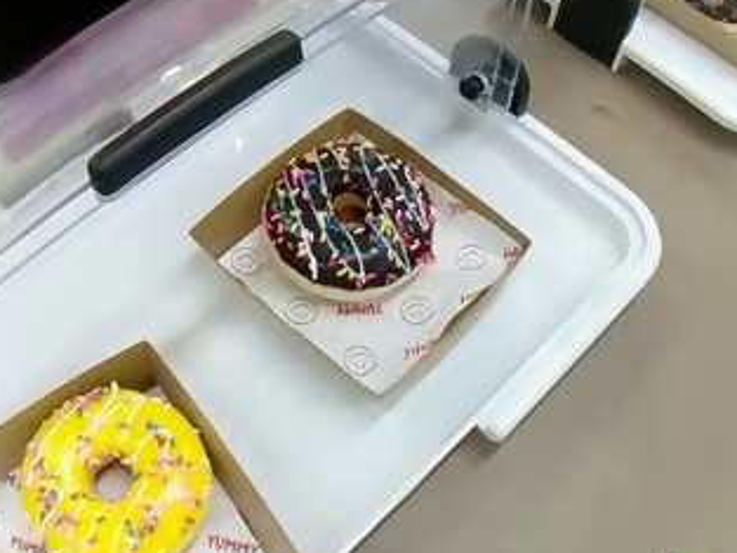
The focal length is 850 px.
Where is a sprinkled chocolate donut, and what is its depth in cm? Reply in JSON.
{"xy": [347, 210], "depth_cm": 46.7}
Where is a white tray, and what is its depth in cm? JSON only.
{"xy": [337, 452], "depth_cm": 43.3}
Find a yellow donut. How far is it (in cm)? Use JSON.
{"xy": [111, 427], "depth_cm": 39.0}
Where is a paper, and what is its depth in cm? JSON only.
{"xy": [373, 340], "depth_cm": 46.5}
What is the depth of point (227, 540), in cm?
40.4
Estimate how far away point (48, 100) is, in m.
0.305
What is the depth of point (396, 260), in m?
0.449
